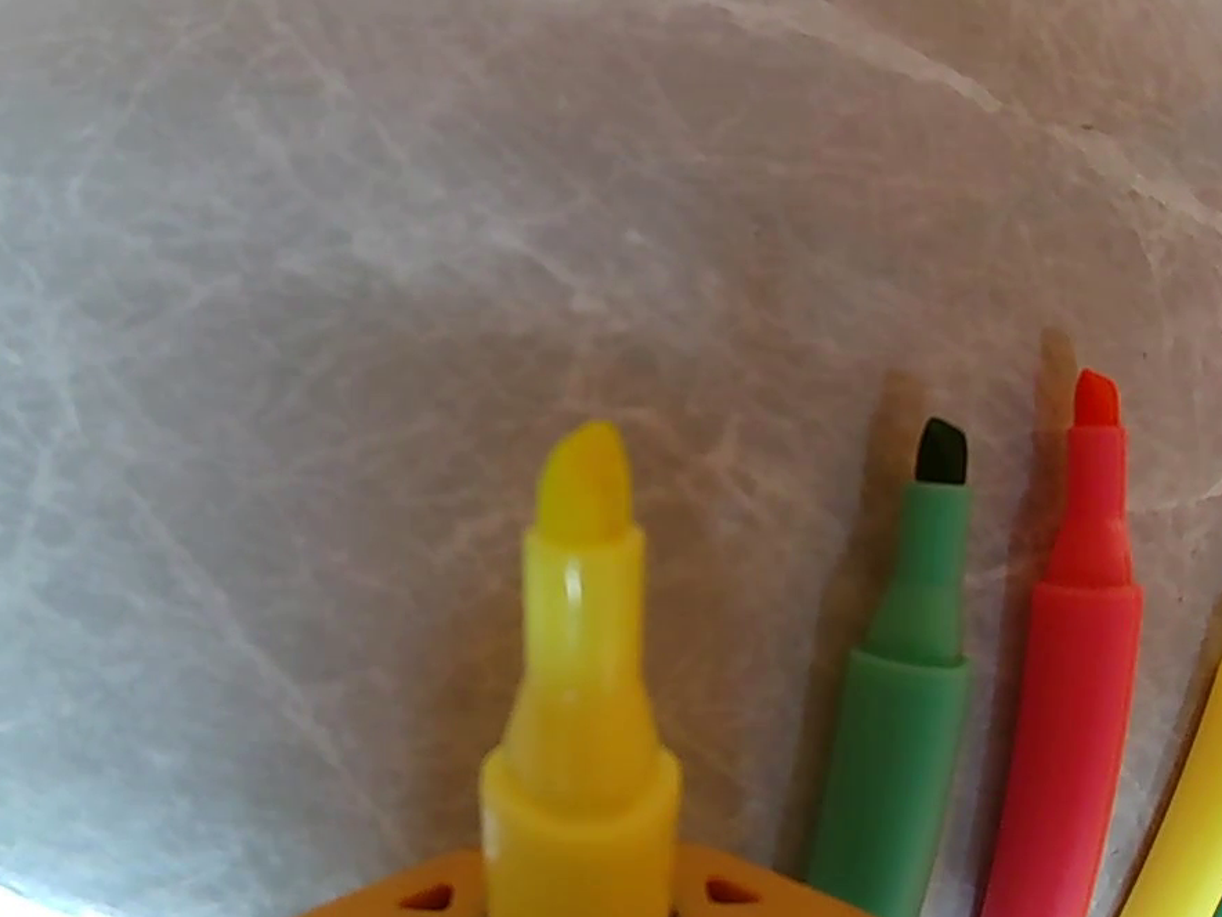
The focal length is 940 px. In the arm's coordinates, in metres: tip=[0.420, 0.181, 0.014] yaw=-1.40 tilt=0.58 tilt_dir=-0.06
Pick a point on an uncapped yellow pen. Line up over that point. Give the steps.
Uncapped yellow pen: pixel (575, 688)
Where the gripper would land: (574, 857)
Error right in the picture ≈ -0.005 m
Error up in the picture ≈ 0.025 m
Picture right, in the arm's axes = (cos(yaw), sin(yaw)) = (cos(-1.40), sin(-1.40)) = (0.170, -0.985)
Picture up, in the arm's axes = (-sin(yaw), cos(yaw)) = (0.985, 0.170)
Move = error right * picture right + error up * picture up = -0.005 * (0.170, -0.985) + 0.025 * (0.985, 0.170) = (0.024, 0.009) m
Target = tip + move = (0.420, 0.181) + (0.024, 0.009) = (0.444, 0.190) m
Length of the move = sqrt(0.024^2 + 0.009^2) = 0.026 m
Lined up before the move (within 0.02 m)? 0.026 >= 0.02, so no
